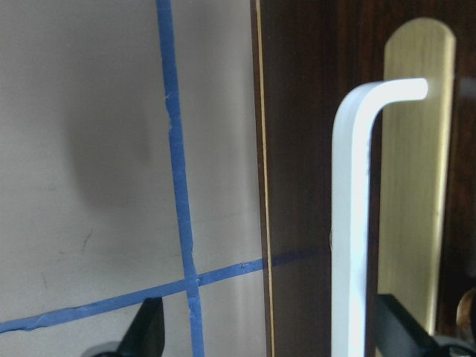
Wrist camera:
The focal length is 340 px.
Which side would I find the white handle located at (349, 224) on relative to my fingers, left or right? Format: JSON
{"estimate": "right"}
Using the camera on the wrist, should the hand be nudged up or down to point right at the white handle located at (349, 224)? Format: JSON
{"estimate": "up"}
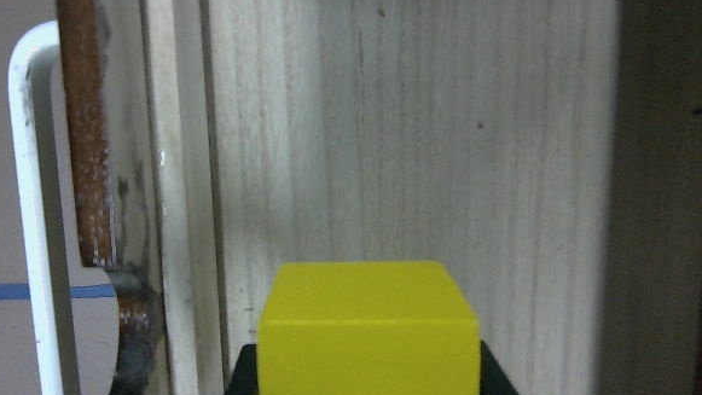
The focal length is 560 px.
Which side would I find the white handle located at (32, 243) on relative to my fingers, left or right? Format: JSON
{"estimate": "left"}
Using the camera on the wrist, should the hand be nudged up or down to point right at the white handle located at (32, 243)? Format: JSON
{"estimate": "up"}
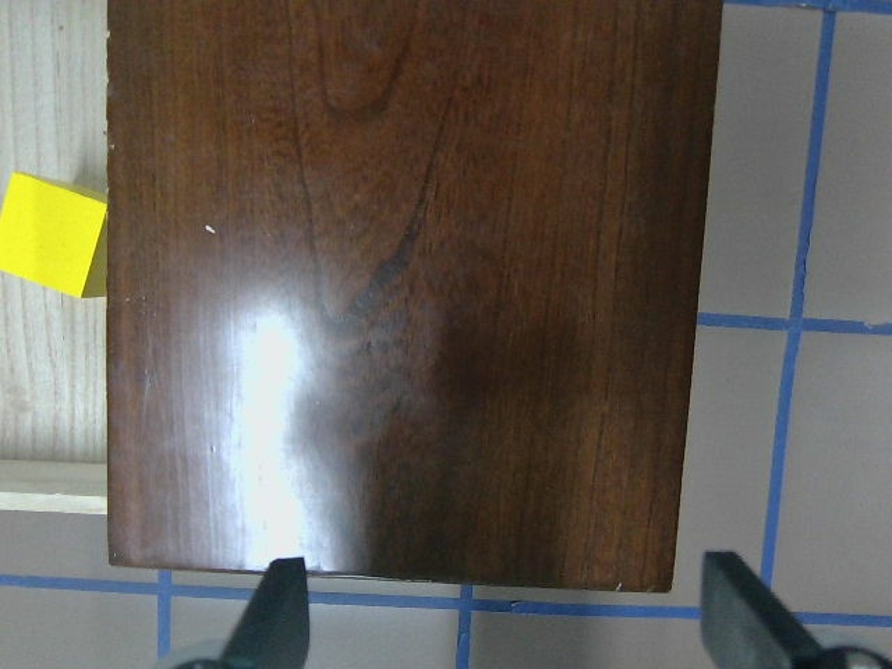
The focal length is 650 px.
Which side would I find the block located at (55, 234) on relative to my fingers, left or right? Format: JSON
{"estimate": "left"}
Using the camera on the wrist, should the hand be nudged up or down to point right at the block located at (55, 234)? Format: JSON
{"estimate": "up"}
